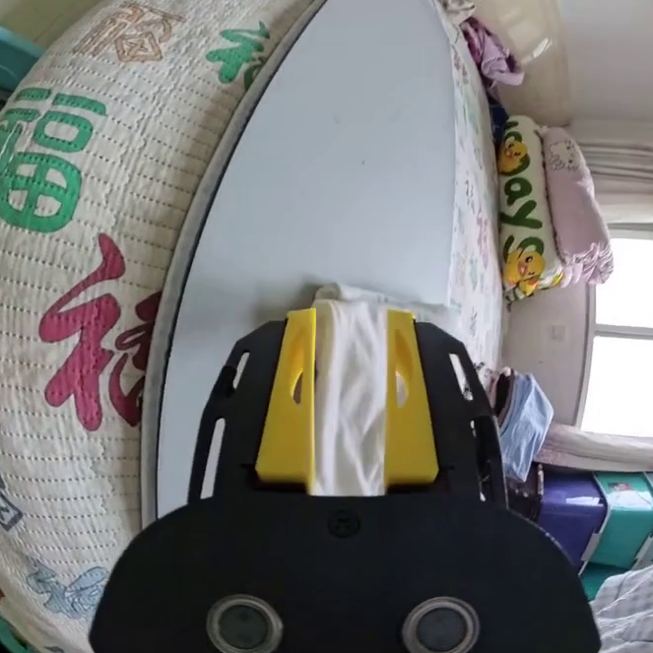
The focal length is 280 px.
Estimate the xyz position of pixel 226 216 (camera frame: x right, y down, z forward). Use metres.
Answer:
(-0.068, -0.072, 0.168)

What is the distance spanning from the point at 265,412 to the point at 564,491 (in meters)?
1.66

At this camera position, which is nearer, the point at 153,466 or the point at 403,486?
the point at 403,486

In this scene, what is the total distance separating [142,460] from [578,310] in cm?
206.8

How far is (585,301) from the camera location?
1.27 metres

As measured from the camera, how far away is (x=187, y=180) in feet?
0.53

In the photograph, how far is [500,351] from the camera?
1383mm

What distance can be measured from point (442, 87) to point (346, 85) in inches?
19.01

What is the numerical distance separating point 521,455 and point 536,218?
1.05m

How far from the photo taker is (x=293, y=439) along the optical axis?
0.236 feet

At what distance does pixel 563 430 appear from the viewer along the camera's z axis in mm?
1144

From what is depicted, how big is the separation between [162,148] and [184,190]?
0.04 meters

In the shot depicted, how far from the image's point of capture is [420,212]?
0.38 meters

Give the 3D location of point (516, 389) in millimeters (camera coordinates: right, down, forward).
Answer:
(740, 261, 912)

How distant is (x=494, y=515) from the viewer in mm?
45

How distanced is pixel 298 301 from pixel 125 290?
0.13m

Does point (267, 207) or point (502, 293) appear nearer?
point (267, 207)

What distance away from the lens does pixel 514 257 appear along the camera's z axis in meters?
1.09

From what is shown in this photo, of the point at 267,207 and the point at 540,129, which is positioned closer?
the point at 267,207

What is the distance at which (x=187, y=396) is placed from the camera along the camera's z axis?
0.16m

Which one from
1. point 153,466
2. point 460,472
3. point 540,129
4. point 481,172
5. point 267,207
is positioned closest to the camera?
point 460,472

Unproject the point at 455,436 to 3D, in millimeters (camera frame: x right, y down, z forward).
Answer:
(35, 31, 68)

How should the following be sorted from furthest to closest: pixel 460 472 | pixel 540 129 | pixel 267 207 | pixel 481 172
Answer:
1. pixel 540 129
2. pixel 481 172
3. pixel 267 207
4. pixel 460 472
